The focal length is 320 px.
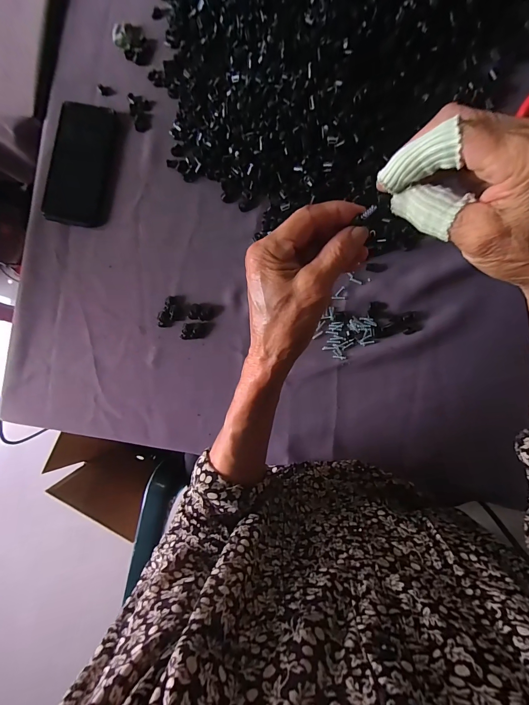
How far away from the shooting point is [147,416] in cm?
42.2

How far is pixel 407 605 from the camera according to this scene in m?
0.208

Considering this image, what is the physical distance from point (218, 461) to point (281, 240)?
0.606 feet

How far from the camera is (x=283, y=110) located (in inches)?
14.75

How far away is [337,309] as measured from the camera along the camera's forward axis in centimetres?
39.8

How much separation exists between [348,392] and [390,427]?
6.4cm

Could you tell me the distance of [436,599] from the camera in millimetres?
213

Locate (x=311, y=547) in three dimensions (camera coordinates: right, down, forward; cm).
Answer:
(3.9, 16.2, 26.8)

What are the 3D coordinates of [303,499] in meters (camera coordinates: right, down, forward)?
(0.040, 0.150, 0.328)

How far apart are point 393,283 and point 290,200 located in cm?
16.4

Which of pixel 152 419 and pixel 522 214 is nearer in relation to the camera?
pixel 522 214

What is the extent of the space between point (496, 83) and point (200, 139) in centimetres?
36.4

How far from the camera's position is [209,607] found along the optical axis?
0.625 feet

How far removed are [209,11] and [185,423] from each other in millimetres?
523

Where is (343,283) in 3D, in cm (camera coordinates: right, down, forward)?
(9.9, -8.7, 40.4)

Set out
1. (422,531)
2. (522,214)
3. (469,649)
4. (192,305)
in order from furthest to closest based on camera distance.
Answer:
(192,305) > (422,531) > (469,649) > (522,214)

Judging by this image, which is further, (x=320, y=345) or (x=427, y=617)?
(x=320, y=345)

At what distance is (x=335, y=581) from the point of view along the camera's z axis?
0.222 m

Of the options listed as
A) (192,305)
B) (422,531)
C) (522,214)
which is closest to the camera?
(522,214)

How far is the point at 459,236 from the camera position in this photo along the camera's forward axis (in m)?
0.176

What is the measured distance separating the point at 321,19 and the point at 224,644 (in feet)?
1.911

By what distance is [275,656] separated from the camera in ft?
0.582
